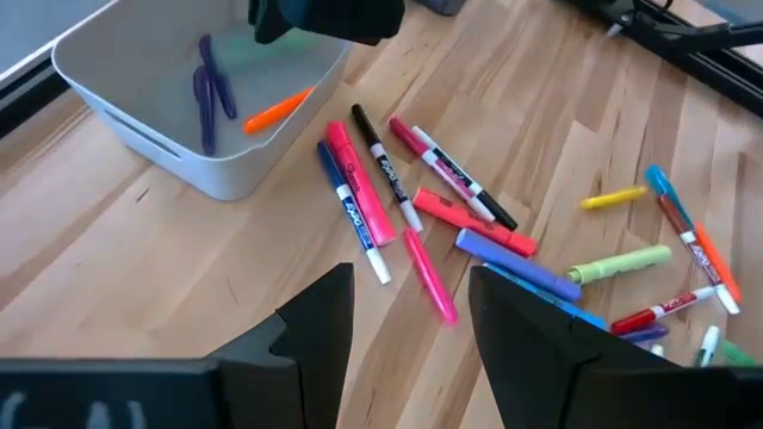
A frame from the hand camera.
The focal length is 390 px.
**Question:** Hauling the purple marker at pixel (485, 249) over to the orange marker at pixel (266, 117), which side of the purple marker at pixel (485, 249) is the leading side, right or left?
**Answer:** left

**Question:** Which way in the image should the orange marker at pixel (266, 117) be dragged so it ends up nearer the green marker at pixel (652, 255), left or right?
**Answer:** right

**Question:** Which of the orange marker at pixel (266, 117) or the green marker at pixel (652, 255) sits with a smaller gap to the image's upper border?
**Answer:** the orange marker

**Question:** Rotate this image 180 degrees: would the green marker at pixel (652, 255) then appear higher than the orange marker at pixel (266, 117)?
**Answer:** yes

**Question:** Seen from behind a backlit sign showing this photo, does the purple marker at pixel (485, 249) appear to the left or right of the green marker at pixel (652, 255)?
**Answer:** right

